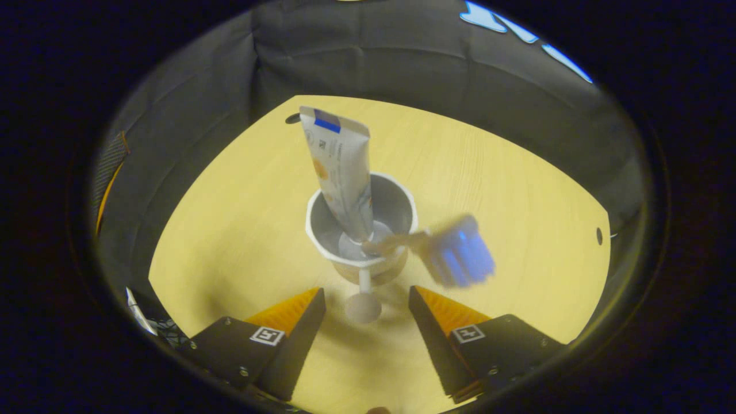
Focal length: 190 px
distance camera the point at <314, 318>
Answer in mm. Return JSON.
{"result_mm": 117}
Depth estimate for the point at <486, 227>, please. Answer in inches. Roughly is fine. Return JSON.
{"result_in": 9}
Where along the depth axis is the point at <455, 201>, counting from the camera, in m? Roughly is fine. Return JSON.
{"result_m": 0.24}
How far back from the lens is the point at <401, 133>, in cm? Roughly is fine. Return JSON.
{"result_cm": 32}
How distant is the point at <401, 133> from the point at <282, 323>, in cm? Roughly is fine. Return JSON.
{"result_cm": 36}
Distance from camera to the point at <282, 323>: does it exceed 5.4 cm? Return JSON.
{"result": true}
